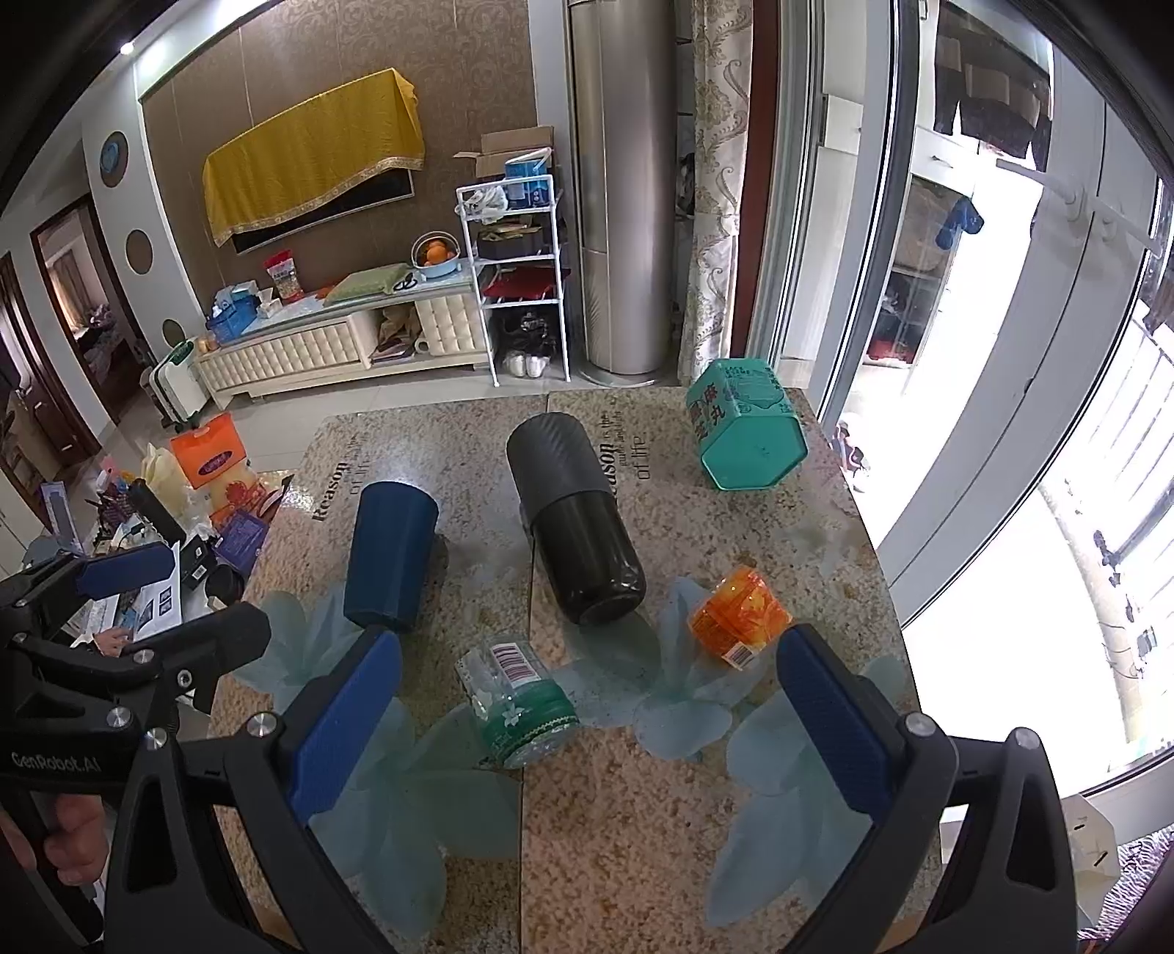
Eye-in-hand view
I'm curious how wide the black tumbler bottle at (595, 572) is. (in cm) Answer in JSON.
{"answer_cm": 6.8}
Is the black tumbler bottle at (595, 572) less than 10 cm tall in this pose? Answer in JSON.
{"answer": true}
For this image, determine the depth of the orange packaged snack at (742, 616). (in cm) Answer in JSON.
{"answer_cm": 28.5}
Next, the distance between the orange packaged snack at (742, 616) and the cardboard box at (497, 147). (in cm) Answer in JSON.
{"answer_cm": 181.4}
